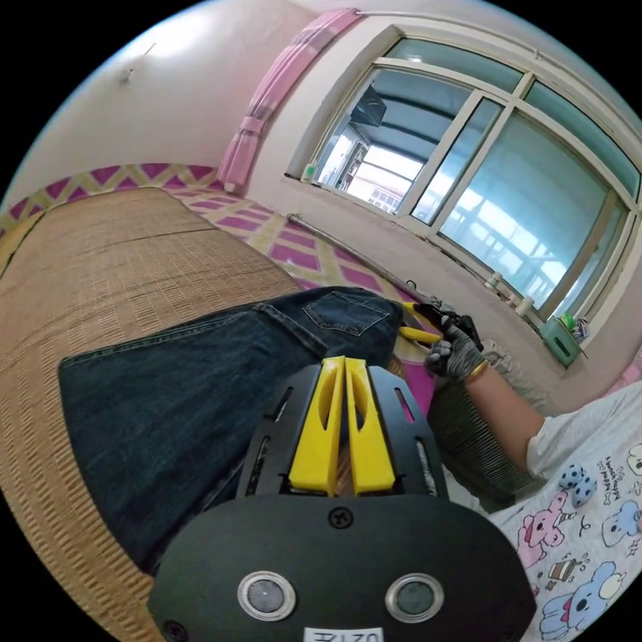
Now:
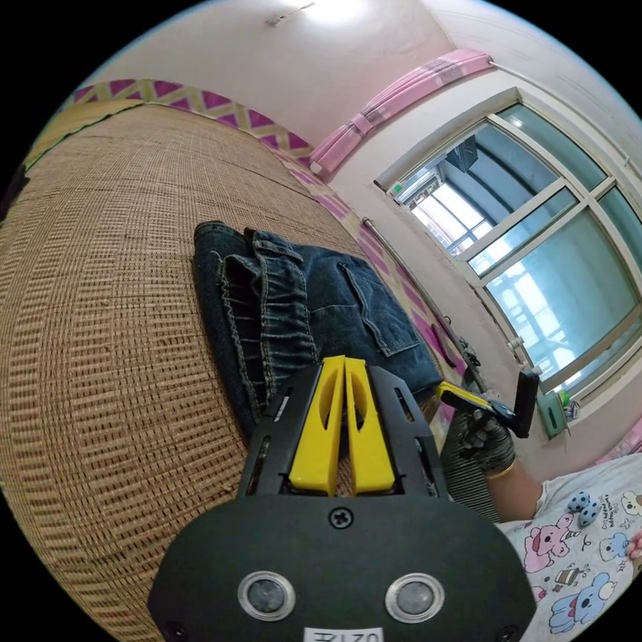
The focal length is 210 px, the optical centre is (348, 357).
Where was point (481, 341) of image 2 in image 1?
[455, 292]
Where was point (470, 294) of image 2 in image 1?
[424, 247]
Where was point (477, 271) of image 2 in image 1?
[424, 220]
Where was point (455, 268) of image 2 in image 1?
[399, 226]
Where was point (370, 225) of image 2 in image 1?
[296, 220]
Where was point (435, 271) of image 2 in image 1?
[378, 238]
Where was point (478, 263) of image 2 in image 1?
[424, 211]
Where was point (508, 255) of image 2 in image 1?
[451, 189]
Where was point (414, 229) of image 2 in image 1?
[341, 204]
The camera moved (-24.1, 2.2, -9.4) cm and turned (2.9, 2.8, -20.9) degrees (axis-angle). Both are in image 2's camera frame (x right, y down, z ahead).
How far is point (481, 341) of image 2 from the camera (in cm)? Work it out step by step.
Same point in image 1: (455, 292)
Lens distortion: too large to triangulate
Depth by eye: about 128.8 cm
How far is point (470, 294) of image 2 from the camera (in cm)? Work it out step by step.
Same point in image 1: (424, 247)
Lens distortion: too large to triangulate
Depth by eye: about 128.9 cm
